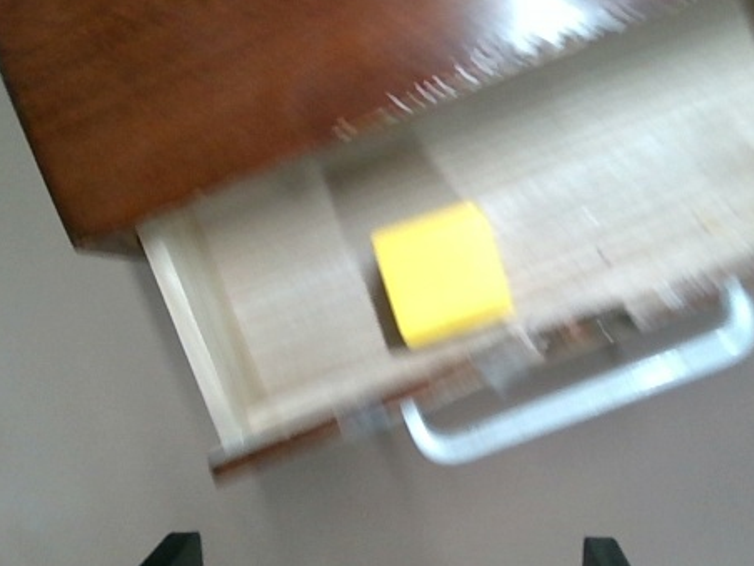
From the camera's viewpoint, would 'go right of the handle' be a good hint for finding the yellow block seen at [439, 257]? No.
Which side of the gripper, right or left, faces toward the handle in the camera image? Right.
